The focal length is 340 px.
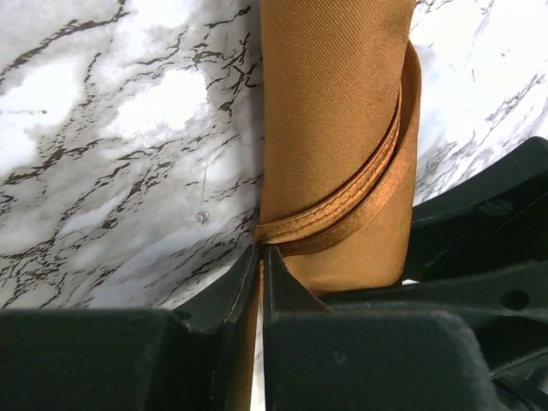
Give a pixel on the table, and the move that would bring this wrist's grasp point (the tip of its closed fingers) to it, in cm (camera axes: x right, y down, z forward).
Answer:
(111, 128), offset (-4.1, -4.2, -5.4)

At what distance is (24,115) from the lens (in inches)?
3.20

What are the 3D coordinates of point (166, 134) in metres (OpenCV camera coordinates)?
(-0.035, -0.024, 0.106)

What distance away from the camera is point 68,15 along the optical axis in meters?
0.078

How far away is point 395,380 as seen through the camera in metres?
0.030

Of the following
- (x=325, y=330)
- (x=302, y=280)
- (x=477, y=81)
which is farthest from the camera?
(x=477, y=81)

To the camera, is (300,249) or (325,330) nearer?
(325,330)

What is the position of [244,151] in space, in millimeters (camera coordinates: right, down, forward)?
(-12, -22, 129)

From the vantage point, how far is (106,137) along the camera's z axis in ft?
0.313

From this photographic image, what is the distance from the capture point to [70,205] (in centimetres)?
9.7

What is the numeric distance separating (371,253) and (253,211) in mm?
55

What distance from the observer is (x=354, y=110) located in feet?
0.359

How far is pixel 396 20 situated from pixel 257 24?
4.3 cm

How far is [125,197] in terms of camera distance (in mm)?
107

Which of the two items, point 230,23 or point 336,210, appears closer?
point 230,23

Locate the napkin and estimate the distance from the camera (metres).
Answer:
[330,111], 0.107 metres

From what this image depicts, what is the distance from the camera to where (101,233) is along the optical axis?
10.7 centimetres

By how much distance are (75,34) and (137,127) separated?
0.027 m

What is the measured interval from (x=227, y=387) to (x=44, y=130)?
0.077 metres
